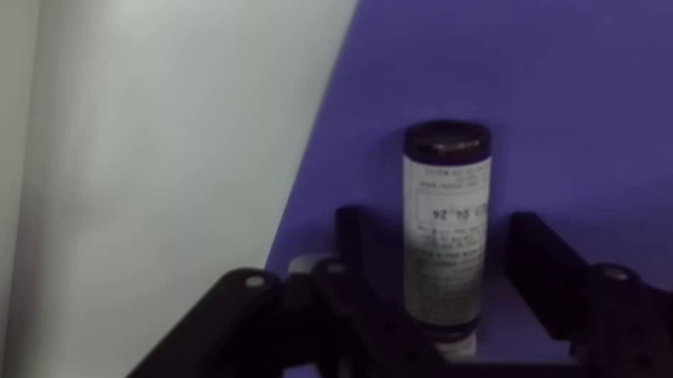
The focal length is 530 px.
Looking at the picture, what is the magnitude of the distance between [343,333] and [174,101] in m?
0.10

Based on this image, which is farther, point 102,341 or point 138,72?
point 102,341

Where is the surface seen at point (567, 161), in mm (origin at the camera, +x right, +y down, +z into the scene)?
(70, -8, 159)

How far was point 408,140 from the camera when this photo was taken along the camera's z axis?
5.66 inches

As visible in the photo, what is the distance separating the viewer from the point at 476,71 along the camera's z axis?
15.1 cm

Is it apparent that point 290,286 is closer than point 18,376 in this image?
Yes

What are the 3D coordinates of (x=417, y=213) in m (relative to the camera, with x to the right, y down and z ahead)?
(0.022, 0.007, 0.144)

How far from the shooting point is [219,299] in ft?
0.36

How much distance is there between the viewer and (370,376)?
8.8 centimetres

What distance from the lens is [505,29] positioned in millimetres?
146

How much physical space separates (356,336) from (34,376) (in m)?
0.17

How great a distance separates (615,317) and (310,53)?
0.338 ft

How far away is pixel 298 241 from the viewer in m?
0.18

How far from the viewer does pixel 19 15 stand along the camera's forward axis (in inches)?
5.71

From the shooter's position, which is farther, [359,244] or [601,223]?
[601,223]

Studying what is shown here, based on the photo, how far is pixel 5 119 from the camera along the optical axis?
15.5cm

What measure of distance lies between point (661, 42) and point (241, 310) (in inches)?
5.19

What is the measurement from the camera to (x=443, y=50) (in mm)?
149

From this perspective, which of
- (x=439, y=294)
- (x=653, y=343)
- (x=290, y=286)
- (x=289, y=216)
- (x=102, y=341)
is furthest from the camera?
(x=102, y=341)

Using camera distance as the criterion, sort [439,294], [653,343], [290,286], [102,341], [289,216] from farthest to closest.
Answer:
1. [102,341]
2. [289,216]
3. [439,294]
4. [290,286]
5. [653,343]

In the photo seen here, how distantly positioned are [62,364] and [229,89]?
0.13m

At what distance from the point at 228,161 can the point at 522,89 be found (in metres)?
0.09

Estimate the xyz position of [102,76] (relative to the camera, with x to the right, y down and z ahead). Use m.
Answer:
(-0.070, -0.034, 0.160)
